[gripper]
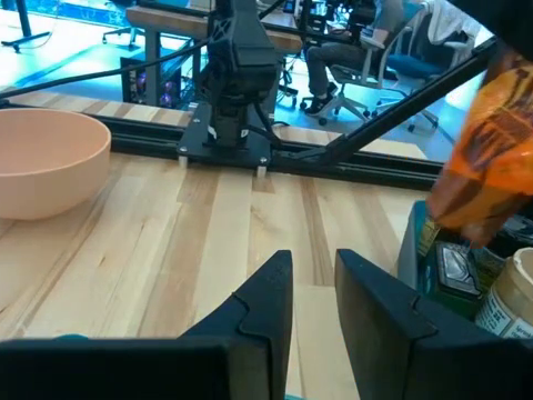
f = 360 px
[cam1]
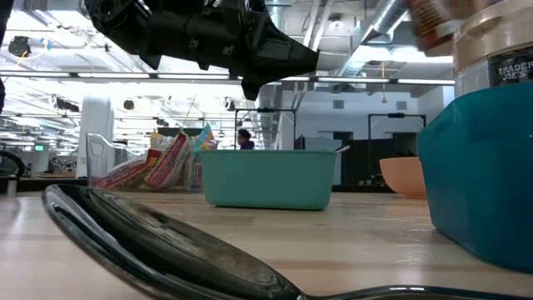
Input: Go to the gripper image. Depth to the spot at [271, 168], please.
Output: Depth: 517 mm.
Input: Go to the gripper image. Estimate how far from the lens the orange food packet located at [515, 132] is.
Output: Depth: 184 mm.
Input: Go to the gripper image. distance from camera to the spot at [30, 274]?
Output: Looks like 309 mm.
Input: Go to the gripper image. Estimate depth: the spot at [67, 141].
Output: Close to 410 mm.
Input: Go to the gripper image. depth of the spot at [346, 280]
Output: It's 90 mm away.
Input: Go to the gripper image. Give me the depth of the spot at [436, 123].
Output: 3393 mm from the camera.
